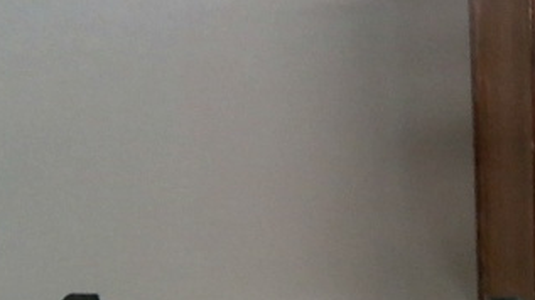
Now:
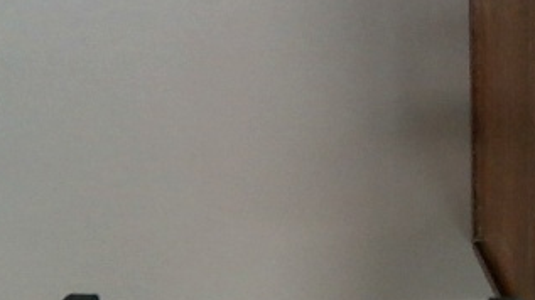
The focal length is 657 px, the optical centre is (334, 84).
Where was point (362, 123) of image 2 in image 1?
[367, 192]
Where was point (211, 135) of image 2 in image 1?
[220, 203]
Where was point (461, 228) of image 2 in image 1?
[467, 296]
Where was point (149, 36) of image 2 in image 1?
[161, 107]
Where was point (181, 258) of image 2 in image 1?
out of view
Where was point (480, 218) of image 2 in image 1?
[484, 288]
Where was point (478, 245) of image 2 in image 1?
out of view
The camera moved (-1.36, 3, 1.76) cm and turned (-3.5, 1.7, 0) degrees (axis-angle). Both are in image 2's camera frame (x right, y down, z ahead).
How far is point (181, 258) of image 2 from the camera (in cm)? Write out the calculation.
In image 1: out of view, so can't triangulate
Depth by eye ~ 67.2 cm
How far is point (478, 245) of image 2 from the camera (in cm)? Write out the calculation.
In image 1: out of view, so can't triangulate
Depth by eye ~ 64.8 cm
